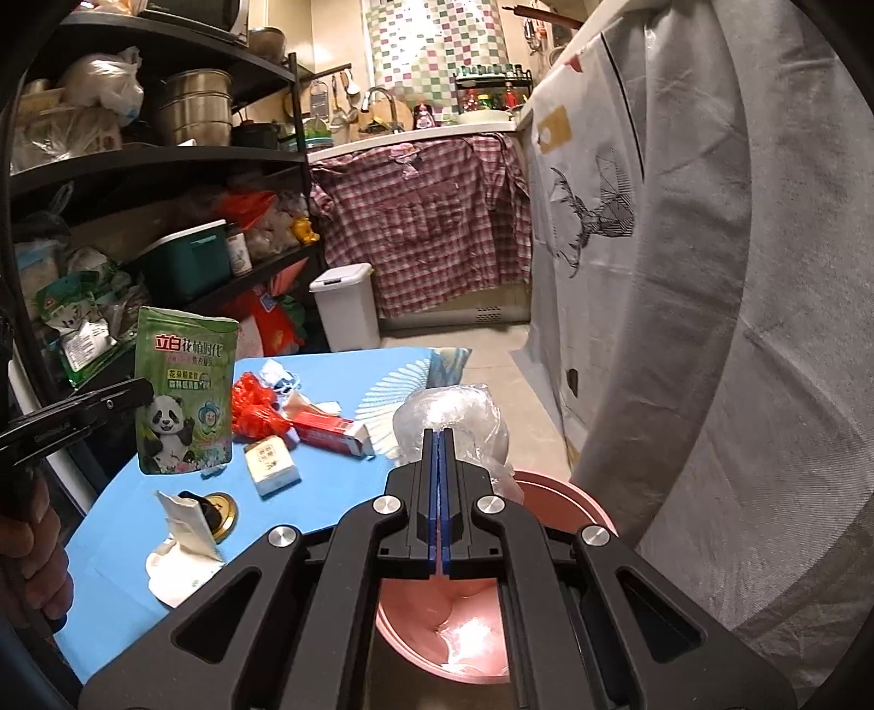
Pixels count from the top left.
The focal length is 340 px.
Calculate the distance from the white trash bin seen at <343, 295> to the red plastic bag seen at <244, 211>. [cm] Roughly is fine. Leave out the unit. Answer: 45
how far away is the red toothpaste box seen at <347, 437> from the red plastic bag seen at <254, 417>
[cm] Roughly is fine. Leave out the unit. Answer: 14
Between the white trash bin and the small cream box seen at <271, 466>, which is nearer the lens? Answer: small cream box
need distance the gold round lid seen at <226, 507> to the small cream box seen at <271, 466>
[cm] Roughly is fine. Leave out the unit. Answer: 8
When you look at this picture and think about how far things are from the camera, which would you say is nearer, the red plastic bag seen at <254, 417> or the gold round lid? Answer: gold round lid
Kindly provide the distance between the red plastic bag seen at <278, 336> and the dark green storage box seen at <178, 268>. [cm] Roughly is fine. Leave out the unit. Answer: 48
